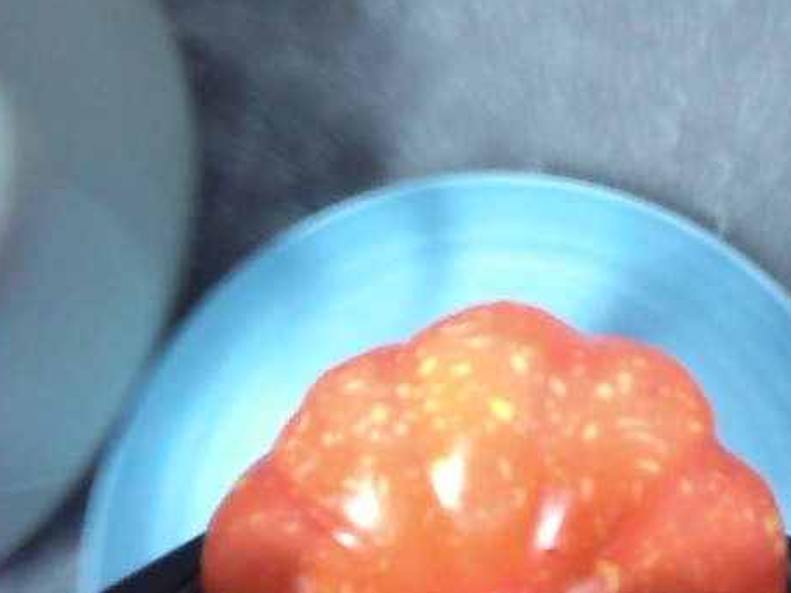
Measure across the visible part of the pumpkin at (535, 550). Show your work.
Physical size ≈ 7.4 cm
Endpoints: (203, 550), (786, 550)
Apparent size = 786 − 203 = 583 px
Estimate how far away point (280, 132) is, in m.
0.247
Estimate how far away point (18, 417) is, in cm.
17.1
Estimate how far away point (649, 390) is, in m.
0.102
